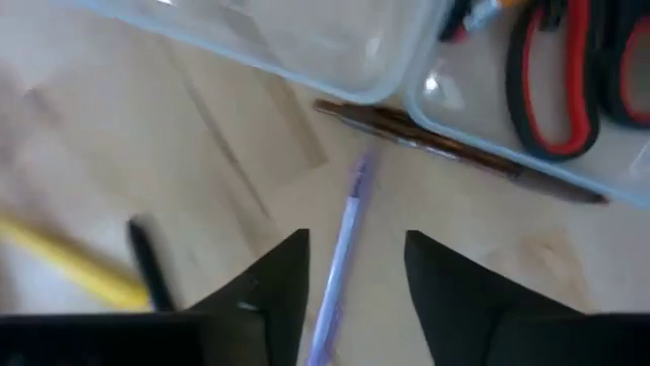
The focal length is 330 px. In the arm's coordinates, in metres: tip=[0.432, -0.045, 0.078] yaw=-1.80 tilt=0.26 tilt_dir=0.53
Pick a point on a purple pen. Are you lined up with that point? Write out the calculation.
Purple pen: pixel (340, 239)
Where the gripper would land: (369, 202)
Gap right in the image: about -0.016 m
Gap up in the image: about -0.021 m
Image right, in the arm's axes = (cos(yaw), sin(yaw)) = (cos(-1.80), sin(-1.80)) = (-0.227, -0.974)
Image up, in the arm's axes = (-sin(yaw), cos(yaw)) = (0.974, -0.227)
Move = gap right * image right + gap up * image up = -0.016 * (-0.227, -0.974) + (-0.021) * (0.974, -0.227) = (-0.017, 0.020) m
Target = tip + move = (0.432, -0.045) + (-0.017, 0.020) = (0.415, -0.025) m
Length of the move = sqrt((-0.017)^2 + 0.020^2) = 0.026 m
Lined up (within 0.02 m)? 0.026 >= 0.02, so no
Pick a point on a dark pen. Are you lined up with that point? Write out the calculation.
Dark pen: pixel (150, 263)
Where the gripper would land: (369, 202)
Gap right in the image: about -0.127 m
Gap up in the image: about -0.039 m
Image right, in the arm's axes = (cos(yaw), sin(yaw)) = (cos(-1.80), sin(-1.80)) = (-0.227, -0.974)
Image up, in the arm's axes = (-sin(yaw), cos(yaw)) = (0.974, -0.227)
Move = gap right * image right + gap up * image up = -0.127 * (-0.227, -0.974) + (-0.039) * (0.974, -0.227) = (-0.009, 0.133) m
Target = tip + move = (0.432, -0.045) + (-0.009, 0.133) = (0.423, 0.088) m
Length of the move = sqrt((-0.009)^2 + 0.133^2) = 0.133 m
Lined up (within 0.02 m)? 0.133 >= 0.02, so no
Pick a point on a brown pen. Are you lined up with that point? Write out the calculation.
Brown pen: pixel (457, 153)
Where the gripper would land: (369, 202)
Gap right in the image: about 0.042 m
Gap up in the image: about 0.026 m
Image right, in the arm's axes = (cos(yaw), sin(yaw)) = (cos(-1.80), sin(-1.80)) = (-0.227, -0.974)
Image up, in the arm's axes = (-sin(yaw), cos(yaw)) = (0.974, -0.227)
Move = gap right * image right + gap up * image up = 0.042 * (-0.227, -0.974) + 0.026 * (0.974, -0.227) = (0.016, -0.047) m
Target = tip + move = (0.432, -0.045) + (0.016, -0.047) = (0.448, -0.092) m
Length of the move = sqrt(0.016^2 + (-0.047)^2) = 0.050 m
Lined up (within 0.02 m)? 0.050 >= 0.02, so no
